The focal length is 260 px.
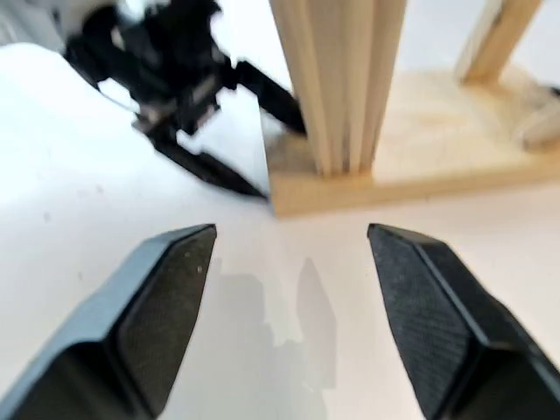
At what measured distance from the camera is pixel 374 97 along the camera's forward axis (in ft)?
0.43

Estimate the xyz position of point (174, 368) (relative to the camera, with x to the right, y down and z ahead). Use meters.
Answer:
(-0.029, 0.038, 0.070)

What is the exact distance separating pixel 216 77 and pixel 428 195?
166 millimetres

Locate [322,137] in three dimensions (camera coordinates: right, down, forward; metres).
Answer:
(0.022, -0.049, 0.153)

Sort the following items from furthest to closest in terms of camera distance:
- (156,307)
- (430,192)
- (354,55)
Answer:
(430,192)
(354,55)
(156,307)

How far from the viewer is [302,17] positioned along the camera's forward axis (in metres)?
0.10

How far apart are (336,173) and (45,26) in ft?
0.65

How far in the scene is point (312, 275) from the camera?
164mm

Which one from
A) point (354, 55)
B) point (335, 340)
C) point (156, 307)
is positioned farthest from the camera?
point (335, 340)

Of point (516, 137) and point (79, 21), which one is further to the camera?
point (516, 137)

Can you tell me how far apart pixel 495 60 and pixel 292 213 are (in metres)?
0.20

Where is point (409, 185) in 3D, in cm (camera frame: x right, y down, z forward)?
(8.6, -2.6, 18.1)

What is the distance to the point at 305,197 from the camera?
7.09 inches

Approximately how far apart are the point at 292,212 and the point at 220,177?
0.06 m

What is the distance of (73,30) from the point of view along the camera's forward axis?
15.0cm

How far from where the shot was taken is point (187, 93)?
16.4 cm

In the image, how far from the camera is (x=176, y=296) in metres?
0.07

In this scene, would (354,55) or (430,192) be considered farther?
(430,192)

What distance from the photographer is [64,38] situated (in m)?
0.15

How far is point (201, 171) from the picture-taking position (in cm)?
17.8

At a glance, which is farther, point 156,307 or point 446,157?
point 446,157

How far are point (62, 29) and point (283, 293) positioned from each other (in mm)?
201

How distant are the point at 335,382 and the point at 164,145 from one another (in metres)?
0.17
